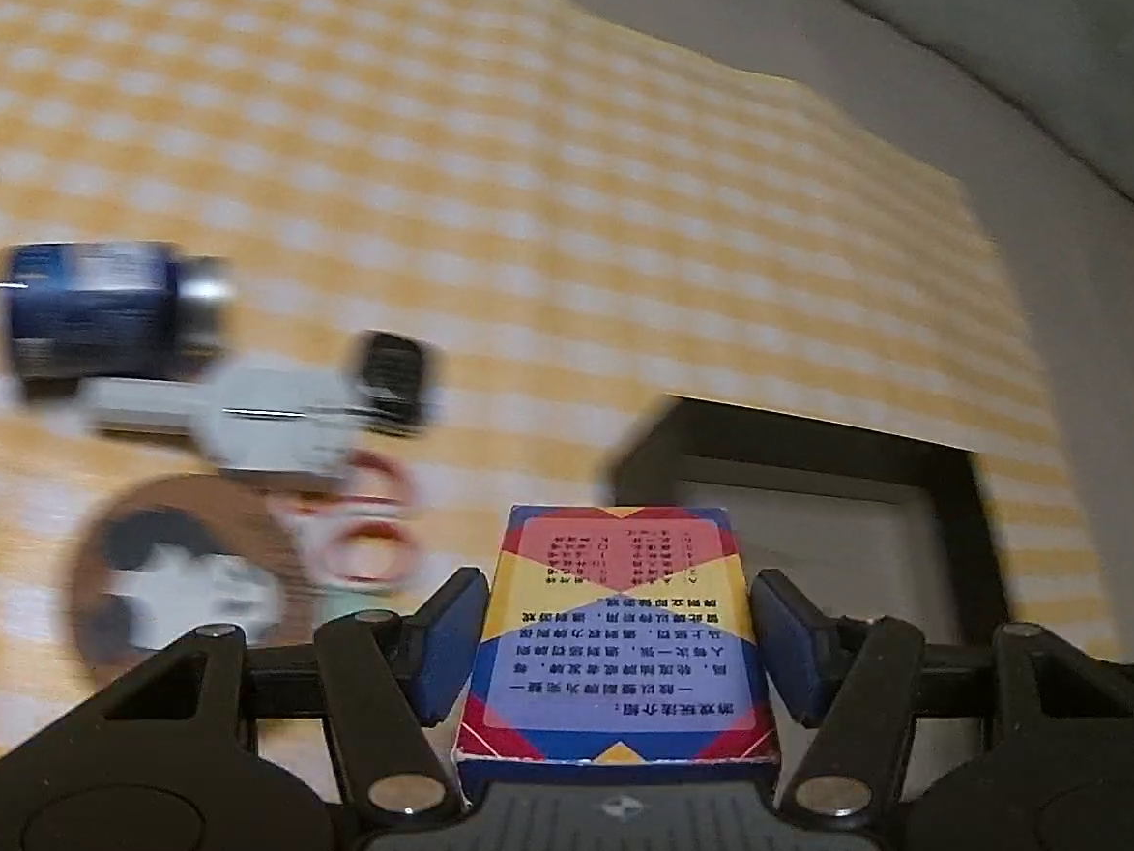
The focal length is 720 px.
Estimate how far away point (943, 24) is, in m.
0.877
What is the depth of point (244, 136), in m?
0.325
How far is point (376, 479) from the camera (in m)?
0.284
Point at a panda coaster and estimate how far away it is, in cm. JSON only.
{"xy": [176, 579], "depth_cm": 21.0}
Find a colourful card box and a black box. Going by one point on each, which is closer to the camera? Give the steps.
Colourful card box: at (622, 629), depth ≈ 12.0 cm
Black box: at (971, 484), depth ≈ 36.3 cm
Comparison: 12.0 < 36.3
Answer: colourful card box
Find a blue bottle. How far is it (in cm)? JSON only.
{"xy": [100, 308], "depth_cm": 20.5}
